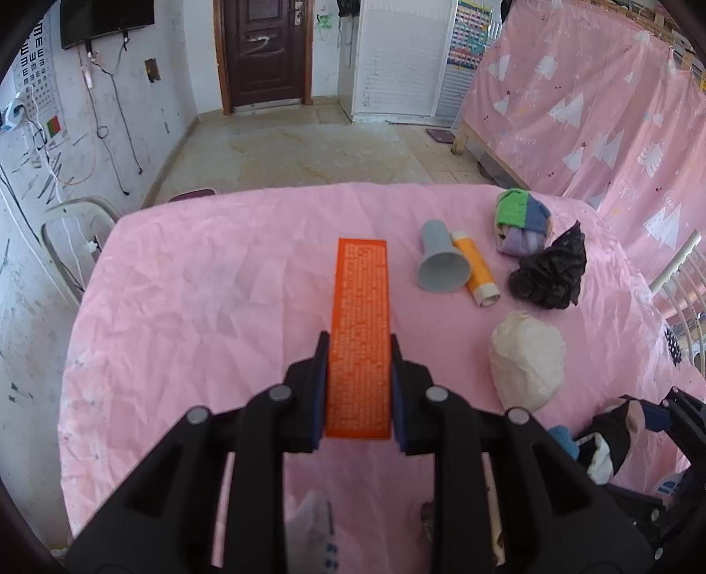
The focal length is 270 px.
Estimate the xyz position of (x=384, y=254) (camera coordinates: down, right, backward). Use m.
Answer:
(-0.011, 0.013, -0.124)

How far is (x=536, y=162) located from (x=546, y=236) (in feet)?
4.699

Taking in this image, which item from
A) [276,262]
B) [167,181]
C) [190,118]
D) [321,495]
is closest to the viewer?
[321,495]

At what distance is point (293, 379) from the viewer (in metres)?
0.084

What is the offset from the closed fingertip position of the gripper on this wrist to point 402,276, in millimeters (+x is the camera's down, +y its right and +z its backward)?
(-36, 29, -39)

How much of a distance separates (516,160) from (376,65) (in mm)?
1316

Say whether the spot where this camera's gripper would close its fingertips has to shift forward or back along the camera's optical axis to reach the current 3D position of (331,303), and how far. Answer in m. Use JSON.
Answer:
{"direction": "forward", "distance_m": 0.023}

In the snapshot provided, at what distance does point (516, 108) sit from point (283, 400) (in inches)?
70.49

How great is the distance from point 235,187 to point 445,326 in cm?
157.7

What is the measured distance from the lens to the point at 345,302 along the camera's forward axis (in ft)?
0.359

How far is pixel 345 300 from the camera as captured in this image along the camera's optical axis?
11.0cm

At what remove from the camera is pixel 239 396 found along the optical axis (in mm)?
116

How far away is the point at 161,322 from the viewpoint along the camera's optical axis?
131 mm

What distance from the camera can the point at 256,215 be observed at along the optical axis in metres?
0.188

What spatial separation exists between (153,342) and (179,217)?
4.30 inches

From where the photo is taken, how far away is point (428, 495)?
9.4 cm

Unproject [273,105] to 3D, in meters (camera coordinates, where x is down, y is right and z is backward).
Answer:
(-1.727, -0.835, -2.221)

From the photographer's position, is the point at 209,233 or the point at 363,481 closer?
the point at 363,481

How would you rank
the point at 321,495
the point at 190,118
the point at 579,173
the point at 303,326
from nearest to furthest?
the point at 321,495
the point at 303,326
the point at 579,173
the point at 190,118

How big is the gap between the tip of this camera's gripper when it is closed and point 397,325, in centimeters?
3.1

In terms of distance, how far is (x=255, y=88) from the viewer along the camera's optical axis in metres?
2.024

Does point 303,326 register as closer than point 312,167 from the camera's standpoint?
Yes

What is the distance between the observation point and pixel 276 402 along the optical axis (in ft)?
0.234

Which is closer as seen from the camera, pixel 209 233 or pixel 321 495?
pixel 321 495

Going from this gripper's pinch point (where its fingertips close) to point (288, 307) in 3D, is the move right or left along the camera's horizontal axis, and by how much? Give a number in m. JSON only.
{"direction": "left", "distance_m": 0.038}

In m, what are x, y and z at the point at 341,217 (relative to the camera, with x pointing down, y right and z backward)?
(-0.044, -0.011, -0.193)

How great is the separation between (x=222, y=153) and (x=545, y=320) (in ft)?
6.848
